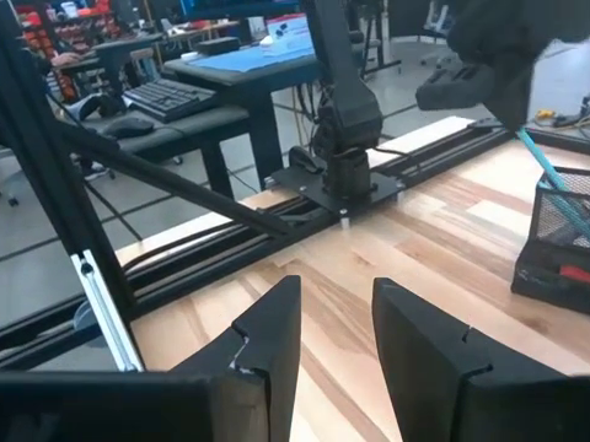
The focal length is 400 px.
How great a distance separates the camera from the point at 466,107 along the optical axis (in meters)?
0.31

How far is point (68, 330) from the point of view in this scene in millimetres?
441

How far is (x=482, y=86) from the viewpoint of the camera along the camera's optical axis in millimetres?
302

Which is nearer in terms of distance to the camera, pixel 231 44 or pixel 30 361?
pixel 30 361

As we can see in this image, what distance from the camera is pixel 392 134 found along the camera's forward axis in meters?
3.30

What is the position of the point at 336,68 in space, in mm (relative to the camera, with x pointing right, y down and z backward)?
(54, -200, -518)

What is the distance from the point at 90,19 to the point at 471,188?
3.85m

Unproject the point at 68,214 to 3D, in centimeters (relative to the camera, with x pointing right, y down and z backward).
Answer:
(-22.1, -0.7, -38.9)

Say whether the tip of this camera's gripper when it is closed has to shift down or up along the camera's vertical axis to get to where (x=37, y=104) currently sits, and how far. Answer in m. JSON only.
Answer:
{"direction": "up", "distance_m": 0.120}

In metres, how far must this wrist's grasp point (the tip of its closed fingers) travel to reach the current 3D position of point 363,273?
0.38

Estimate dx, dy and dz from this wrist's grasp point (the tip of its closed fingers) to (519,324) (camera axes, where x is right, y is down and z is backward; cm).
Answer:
(20.3, 8.0, -26.7)

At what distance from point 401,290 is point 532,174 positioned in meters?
0.63

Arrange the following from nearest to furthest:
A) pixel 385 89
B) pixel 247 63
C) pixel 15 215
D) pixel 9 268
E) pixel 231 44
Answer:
pixel 247 63
pixel 231 44
pixel 9 268
pixel 15 215
pixel 385 89

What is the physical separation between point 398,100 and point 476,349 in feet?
14.07

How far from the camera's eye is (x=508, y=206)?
55.0 cm

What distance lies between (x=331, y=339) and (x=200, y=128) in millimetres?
677

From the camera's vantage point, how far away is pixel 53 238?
2.57 m

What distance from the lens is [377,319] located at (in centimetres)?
9.9

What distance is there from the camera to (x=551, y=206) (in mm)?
398

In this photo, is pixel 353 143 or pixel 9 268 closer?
pixel 353 143

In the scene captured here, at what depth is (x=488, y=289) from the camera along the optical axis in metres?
0.42

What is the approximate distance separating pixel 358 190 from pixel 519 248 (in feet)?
0.74

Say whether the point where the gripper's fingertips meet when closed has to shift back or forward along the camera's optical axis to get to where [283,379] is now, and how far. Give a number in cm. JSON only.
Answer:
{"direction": "back", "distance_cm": 3.7}

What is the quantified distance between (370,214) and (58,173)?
0.40m

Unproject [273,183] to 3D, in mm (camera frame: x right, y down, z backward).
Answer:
(-37, -66, -702)

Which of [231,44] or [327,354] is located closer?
[327,354]

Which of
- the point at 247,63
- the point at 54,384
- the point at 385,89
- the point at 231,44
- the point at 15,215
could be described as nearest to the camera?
the point at 54,384
